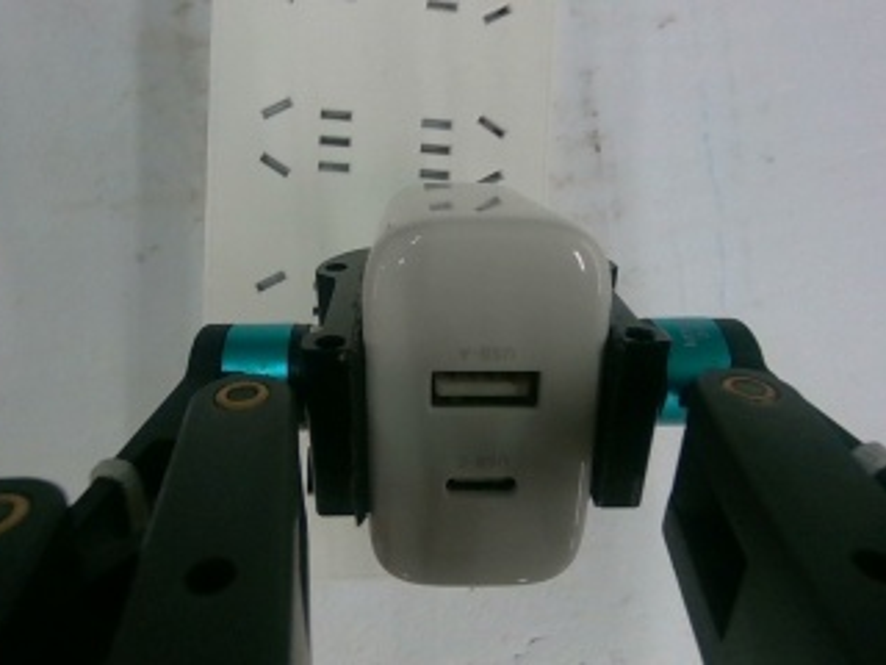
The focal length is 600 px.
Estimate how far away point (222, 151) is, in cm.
14.4
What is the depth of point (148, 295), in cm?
17.1
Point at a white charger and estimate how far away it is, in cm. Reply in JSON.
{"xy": [488, 275], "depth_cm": 7.9}
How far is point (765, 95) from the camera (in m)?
0.195
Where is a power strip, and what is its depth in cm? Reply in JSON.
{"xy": [377, 95], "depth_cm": 14.8}
